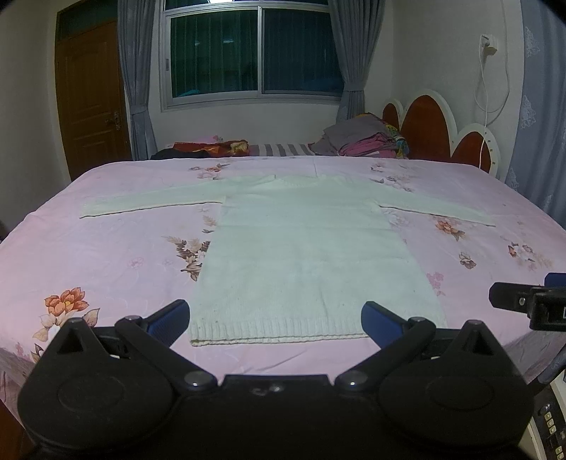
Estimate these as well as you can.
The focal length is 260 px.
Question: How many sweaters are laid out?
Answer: One

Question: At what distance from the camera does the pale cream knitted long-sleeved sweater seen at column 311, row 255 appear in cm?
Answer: 42.9

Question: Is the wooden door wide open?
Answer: No

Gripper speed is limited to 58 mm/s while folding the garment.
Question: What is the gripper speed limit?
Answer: 58 mm/s

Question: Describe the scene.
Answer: A pale long-sleeved sweater lies spread out on a bed with a pink floral sheet, with black gripper parts in the foreground. Behind the bed are a curtained window and a brown wooden door. Some folded or bundled fabrics sit at the far side of the bed.

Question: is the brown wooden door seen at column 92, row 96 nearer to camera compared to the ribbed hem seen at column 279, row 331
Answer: No

